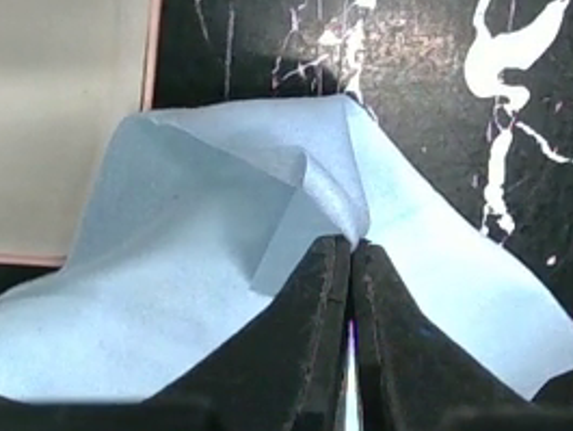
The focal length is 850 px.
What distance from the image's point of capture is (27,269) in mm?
183

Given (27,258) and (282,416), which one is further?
(27,258)

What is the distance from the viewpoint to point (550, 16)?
0.172 metres

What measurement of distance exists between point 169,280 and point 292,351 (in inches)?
3.73

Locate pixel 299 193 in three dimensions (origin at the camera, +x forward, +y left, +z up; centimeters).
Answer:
(16.0, -0.3, 0.4)

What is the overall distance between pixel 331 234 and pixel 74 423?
0.114 m

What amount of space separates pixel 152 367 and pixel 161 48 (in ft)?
0.240

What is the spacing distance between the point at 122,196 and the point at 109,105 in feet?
0.059

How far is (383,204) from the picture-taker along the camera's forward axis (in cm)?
18.1

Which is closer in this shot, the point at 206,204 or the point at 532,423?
the point at 532,423

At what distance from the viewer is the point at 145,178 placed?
0.169m

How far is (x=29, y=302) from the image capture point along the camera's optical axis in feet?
0.596

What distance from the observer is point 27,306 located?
0.182m

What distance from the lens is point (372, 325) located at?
10.1 cm

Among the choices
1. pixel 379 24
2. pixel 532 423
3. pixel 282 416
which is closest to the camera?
pixel 532 423

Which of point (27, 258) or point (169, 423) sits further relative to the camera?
point (27, 258)

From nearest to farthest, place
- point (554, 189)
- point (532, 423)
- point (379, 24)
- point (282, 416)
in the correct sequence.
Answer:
point (532, 423)
point (282, 416)
point (379, 24)
point (554, 189)

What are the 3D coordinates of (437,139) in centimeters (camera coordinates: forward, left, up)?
(18.2, -3.3, 1.7)

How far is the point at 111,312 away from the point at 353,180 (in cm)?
6.4

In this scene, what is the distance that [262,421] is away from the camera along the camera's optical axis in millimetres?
75

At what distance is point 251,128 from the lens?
15.9cm

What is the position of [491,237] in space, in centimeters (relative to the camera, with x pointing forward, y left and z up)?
(19.5, -4.8, -0.5)

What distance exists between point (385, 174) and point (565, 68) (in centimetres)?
4.6
